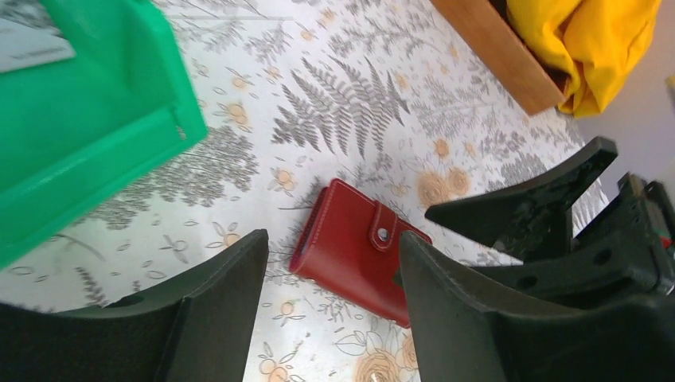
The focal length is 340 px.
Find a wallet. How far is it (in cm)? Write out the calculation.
Position in the image: (351, 247)
Opposite edges: (345, 298), (390, 209)
Span in pixels = sqrt((390 - 345)**2 + (298 - 209)**2) = 100 px
True span ~ 7.5 cm
Distance = focal length * true span / span in pixels = 340 * 7.5 / 100 = 25.5 cm
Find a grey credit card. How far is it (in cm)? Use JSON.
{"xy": [32, 44], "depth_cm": 19.2}
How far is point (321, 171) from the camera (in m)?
0.273
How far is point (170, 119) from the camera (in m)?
0.182
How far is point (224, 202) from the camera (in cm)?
22.8
